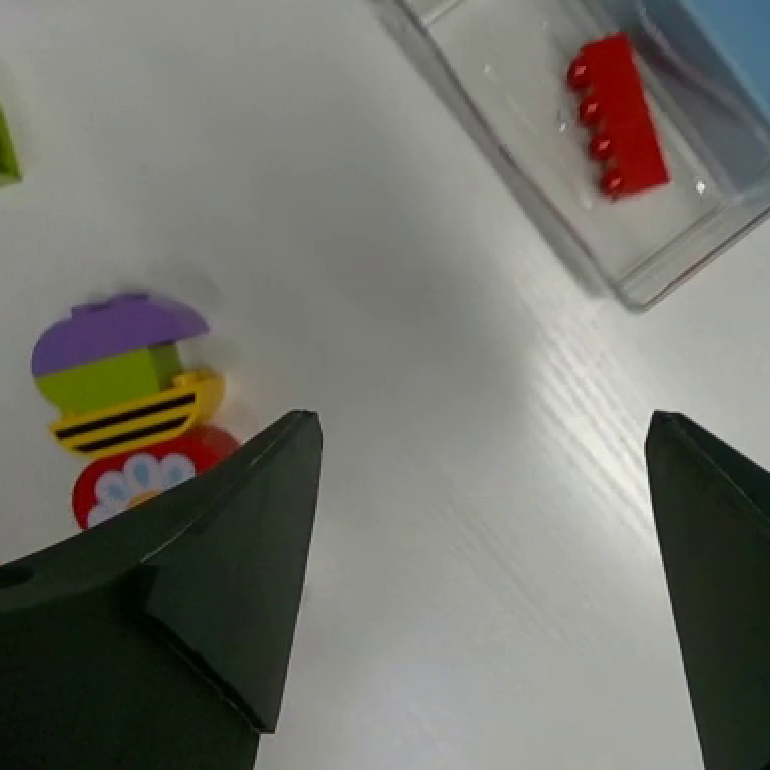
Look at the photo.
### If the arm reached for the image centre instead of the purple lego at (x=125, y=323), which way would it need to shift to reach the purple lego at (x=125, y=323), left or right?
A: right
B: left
B: left

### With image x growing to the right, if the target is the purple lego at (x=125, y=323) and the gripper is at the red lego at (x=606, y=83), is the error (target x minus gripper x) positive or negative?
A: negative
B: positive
A: negative

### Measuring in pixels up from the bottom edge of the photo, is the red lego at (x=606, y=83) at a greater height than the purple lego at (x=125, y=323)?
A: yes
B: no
A: yes

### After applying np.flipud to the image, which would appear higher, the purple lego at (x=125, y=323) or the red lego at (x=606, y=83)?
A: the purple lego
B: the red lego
A: the purple lego

